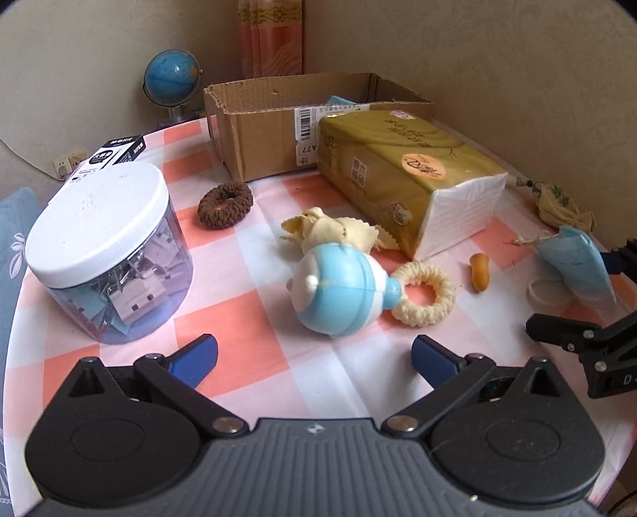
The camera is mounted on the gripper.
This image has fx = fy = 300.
Q1. I'm trying to figure out which is smaller in real life, the globe or the brown scrunchie. Which is it?
A1. brown scrunchie

Q2. To reach the globe, which way would the cream cloth at (329,230) need to slide across the image, right or left?
A2. left

Q3. Destination is the brown scrunchie. Moving the white lid there: closer to the camera or farther from the camera?
A3. farther

Q4. which way does the black-and-white carton at (110,155) need to move to get to the open cardboard box at (270,130)? left or right?
A4. right

Q5. Taking the white lid as reference, does the cream cloth at (329,230) lie to the right or left of it in the picture?
A5. right

